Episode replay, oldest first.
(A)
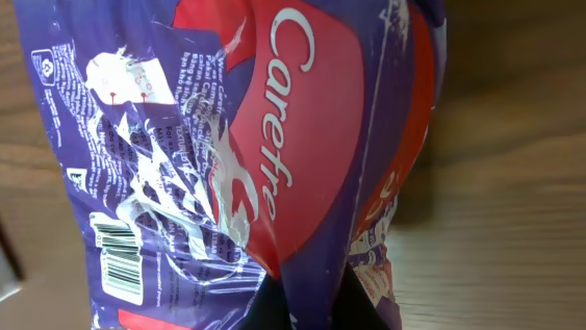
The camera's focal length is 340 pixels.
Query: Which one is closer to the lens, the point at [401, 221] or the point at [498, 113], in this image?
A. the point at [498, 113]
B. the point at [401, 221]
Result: A. the point at [498, 113]
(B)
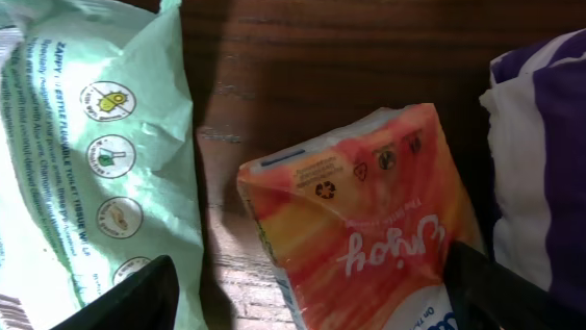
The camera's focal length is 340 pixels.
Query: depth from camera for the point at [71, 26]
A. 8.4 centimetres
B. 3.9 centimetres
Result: A. 8.4 centimetres
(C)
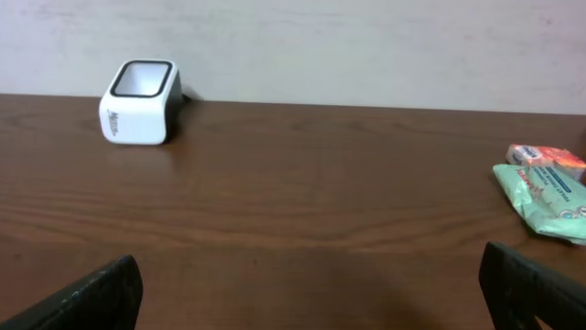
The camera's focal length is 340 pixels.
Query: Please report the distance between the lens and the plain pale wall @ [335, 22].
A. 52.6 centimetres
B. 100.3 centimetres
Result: A. 52.6 centimetres
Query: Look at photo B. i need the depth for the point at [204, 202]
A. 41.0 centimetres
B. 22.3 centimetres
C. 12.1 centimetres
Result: C. 12.1 centimetres
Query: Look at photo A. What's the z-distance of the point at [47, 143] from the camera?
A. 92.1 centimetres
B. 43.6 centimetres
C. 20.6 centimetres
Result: C. 20.6 centimetres
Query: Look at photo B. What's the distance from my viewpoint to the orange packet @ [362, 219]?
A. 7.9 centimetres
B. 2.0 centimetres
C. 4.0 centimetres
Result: A. 7.9 centimetres
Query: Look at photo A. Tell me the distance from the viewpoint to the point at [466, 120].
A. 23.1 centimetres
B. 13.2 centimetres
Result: B. 13.2 centimetres
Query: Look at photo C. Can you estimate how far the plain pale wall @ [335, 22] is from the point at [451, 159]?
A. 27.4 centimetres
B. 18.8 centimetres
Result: A. 27.4 centimetres
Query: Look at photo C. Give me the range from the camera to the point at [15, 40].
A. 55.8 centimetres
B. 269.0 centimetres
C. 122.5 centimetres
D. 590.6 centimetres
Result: A. 55.8 centimetres
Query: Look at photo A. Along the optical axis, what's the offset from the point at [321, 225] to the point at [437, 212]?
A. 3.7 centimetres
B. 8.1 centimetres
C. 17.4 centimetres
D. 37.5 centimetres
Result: B. 8.1 centimetres
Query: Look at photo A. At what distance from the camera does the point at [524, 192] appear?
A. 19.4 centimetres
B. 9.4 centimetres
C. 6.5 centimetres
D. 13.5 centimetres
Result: D. 13.5 centimetres
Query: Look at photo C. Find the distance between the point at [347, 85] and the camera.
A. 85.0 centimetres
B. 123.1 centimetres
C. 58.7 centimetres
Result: C. 58.7 centimetres
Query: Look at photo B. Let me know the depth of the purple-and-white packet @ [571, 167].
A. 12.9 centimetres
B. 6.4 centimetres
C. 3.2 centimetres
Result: B. 6.4 centimetres
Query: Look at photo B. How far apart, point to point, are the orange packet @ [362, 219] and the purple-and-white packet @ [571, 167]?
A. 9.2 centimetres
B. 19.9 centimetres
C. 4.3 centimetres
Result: C. 4.3 centimetres
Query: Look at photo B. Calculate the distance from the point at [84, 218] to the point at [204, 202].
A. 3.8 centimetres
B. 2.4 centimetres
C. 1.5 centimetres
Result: A. 3.8 centimetres
